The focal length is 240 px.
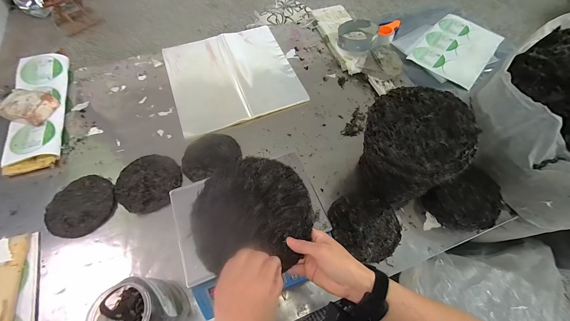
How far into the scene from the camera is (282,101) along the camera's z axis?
40.43 inches

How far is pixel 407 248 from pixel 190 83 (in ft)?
3.170

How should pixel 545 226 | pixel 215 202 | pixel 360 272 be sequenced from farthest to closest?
pixel 545 226
pixel 215 202
pixel 360 272

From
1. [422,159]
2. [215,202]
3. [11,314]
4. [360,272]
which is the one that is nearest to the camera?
[360,272]

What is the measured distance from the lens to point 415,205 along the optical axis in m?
0.839

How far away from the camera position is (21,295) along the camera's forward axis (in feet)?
2.087

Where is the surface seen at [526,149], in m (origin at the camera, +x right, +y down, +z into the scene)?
(0.655, -0.030, 0.661)

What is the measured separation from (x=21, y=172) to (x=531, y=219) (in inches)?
66.73

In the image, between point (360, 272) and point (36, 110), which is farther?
point (36, 110)

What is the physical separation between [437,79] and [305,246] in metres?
1.260

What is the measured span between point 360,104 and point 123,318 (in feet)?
3.273

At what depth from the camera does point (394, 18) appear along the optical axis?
57.46 inches

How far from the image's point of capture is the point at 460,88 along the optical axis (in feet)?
3.997

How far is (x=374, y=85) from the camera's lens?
105.3 centimetres

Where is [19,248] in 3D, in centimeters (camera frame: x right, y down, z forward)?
(-74.8, 24.7, 68.6)

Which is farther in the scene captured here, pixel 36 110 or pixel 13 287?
pixel 36 110

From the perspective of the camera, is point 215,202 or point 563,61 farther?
point 563,61

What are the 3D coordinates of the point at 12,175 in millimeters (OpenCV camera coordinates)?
(-902, 48, 806)

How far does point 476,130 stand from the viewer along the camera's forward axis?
1.533 ft

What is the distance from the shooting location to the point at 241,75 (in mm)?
1079

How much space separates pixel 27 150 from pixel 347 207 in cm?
106.2

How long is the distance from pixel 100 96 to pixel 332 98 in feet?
3.154

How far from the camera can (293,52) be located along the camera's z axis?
3.766 ft
